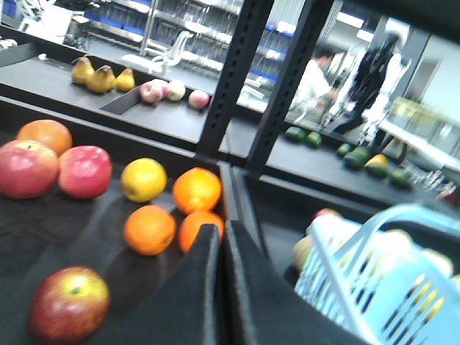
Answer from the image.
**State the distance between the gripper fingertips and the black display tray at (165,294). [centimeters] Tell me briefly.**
The distance separating the black display tray at (165,294) from the fingertips is 4.4 centimeters.

